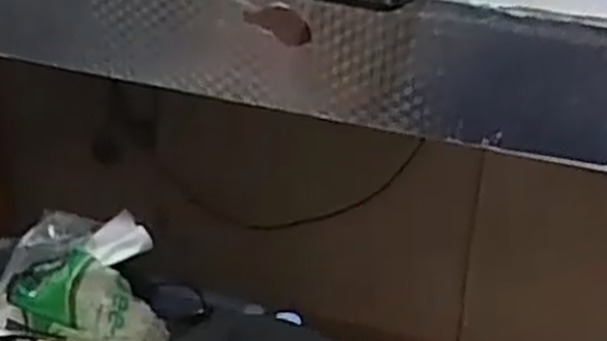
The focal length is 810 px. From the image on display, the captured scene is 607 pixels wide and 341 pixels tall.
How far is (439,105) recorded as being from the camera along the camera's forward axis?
0.56 metres

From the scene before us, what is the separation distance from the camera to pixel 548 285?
1.06 m

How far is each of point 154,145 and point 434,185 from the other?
0.48 meters

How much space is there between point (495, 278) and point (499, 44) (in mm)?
558

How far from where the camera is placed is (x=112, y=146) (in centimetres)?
142.5

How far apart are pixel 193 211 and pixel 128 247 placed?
0.49m

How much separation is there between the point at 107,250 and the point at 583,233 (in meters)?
0.58

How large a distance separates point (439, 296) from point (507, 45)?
0.86m

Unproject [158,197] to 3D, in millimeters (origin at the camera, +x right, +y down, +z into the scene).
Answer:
(-252, 47, 1412)

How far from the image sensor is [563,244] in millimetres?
1025

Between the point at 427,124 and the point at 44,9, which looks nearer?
the point at 427,124

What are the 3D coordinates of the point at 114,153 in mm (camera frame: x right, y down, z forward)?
(-336, -31, 1437)

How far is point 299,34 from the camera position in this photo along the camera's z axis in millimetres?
579

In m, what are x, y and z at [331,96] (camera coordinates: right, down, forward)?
(0.020, -0.054, 0.584)

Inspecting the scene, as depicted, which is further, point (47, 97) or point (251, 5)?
point (47, 97)

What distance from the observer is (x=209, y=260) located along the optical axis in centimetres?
142.6

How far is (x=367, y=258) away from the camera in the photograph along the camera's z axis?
4.266ft

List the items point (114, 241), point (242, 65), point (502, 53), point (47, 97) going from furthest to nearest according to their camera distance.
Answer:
point (47, 97) → point (114, 241) → point (242, 65) → point (502, 53)

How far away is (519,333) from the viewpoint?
108.9 centimetres

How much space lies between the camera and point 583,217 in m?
1.00

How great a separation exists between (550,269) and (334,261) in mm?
382

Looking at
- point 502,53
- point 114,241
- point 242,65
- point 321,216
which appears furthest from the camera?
point 321,216

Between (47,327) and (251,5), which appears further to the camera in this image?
(47,327)
